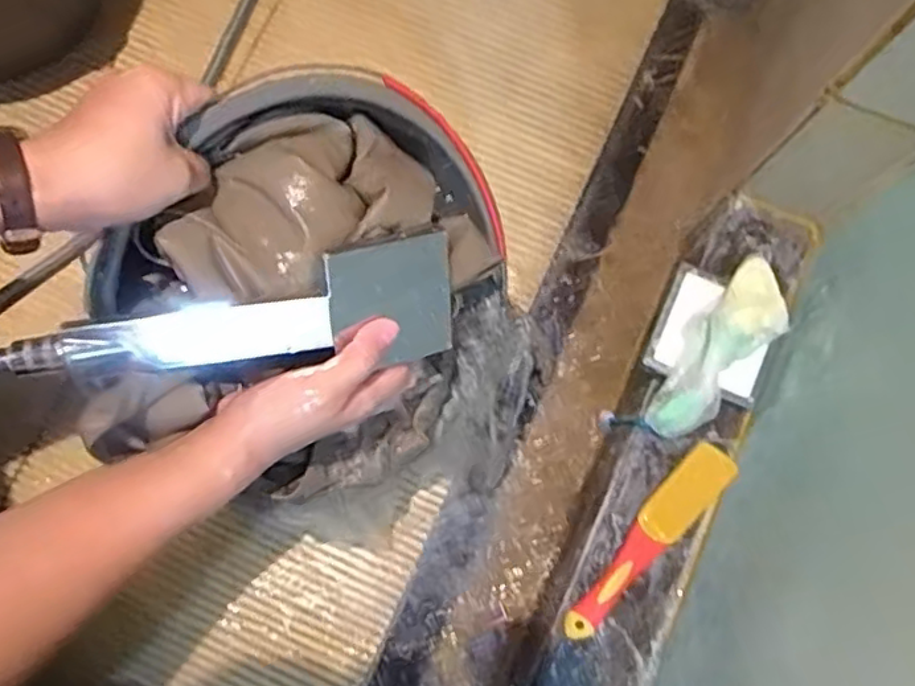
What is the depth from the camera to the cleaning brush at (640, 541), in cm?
54.7
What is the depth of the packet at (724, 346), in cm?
56.0
